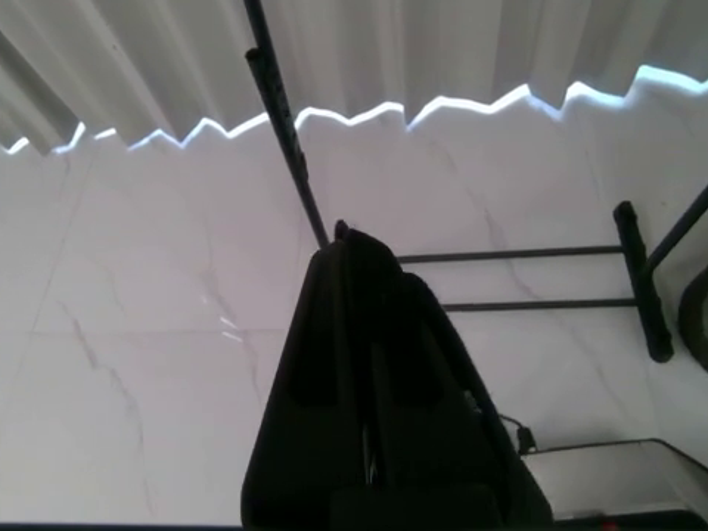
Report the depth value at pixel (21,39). about 127.1 centimetres
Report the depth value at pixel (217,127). about 158.3 centimetres
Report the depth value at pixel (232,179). about 148.3 centimetres
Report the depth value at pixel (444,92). about 152.2 centimetres
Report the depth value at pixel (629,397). about 109.2 centimetres
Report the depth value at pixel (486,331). about 118.8 centimetres
